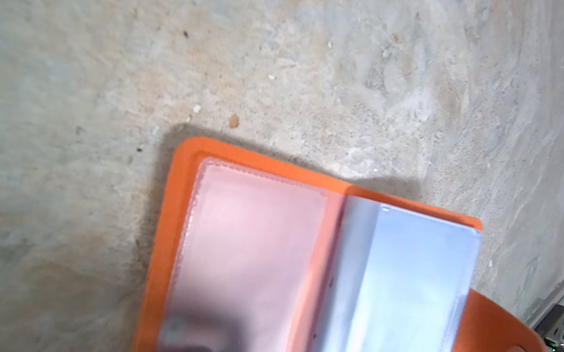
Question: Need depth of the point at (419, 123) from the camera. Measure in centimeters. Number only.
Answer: 15.8

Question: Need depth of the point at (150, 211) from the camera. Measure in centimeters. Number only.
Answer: 7.5

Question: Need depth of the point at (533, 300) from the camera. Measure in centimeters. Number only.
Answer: 35.5

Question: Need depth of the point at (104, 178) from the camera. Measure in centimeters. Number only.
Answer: 6.7

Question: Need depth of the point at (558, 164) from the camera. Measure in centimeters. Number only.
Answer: 32.7

